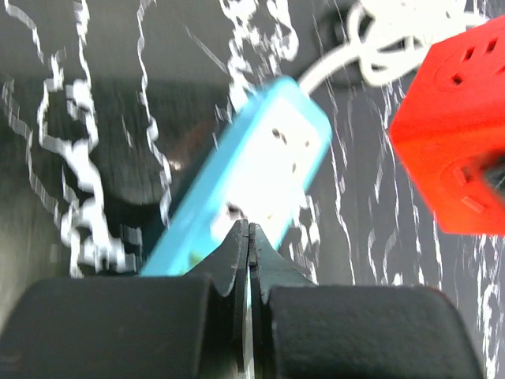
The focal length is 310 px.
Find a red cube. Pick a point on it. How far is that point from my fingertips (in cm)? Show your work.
Where the fingertips would meet: pixel (249, 232), depth ≈ 14.9 cm
Red cube: pixel (454, 126), depth ≈ 9.0 cm
Forward = object depth − fingertip depth = 9.0 − 14.9 = -5.9 cm
Right of the fingertips ≈ 6.1 cm
Down from the fingertips ≈ -3.9 cm
Straight-line distance = √(forward² + right² + down²) = √((-5.9)² + 6.1² + (-3.9)²) = 9.3 cm
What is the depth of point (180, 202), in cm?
17.2
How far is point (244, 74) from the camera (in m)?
0.190
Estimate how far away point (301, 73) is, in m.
0.215
